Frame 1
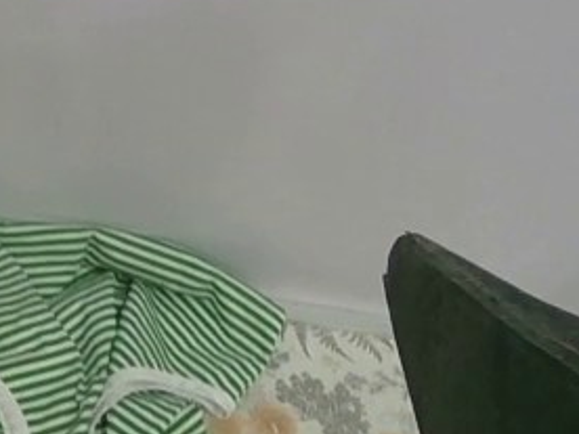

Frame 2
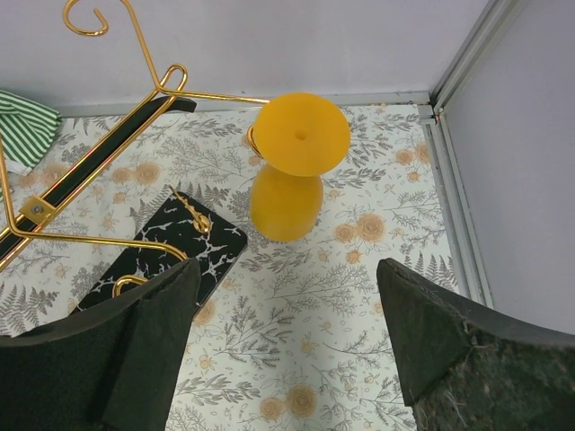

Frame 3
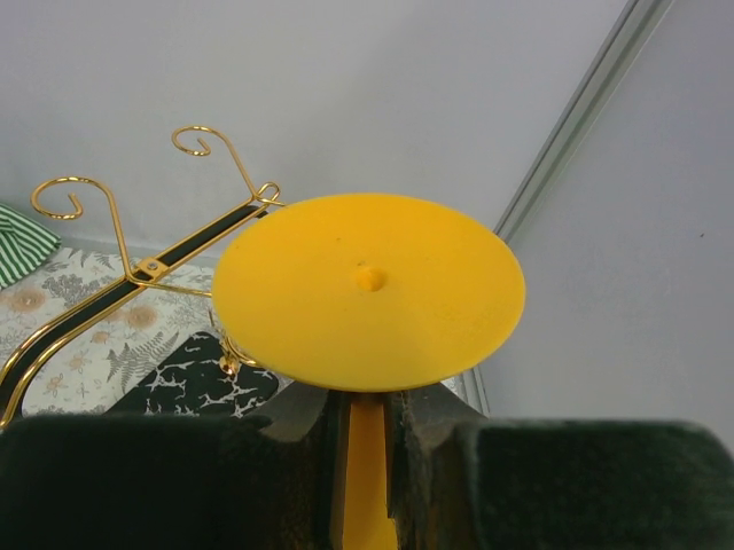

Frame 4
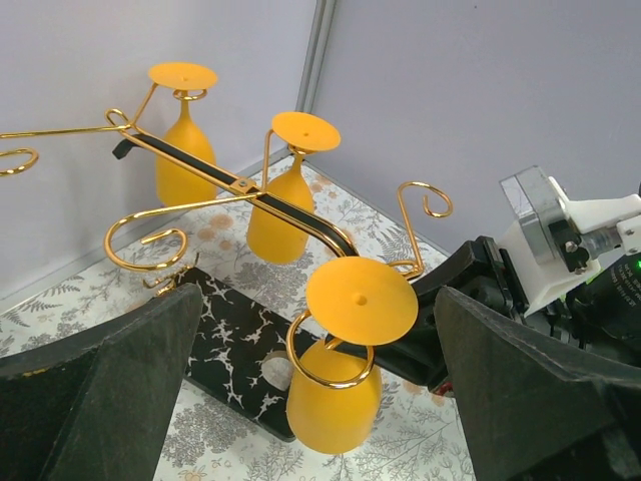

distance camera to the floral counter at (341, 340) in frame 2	48.8 centimeters.
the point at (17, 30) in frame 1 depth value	54.0 centimeters.
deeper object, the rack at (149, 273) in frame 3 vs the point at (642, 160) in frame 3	The point at (642, 160) in frame 3.
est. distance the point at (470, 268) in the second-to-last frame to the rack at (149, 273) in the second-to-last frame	29.8 centimeters.
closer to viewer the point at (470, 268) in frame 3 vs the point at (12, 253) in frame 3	The point at (470, 268) in frame 3.
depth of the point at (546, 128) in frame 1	67.2 centimeters.
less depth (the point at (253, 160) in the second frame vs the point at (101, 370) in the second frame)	The point at (101, 370) in the second frame.
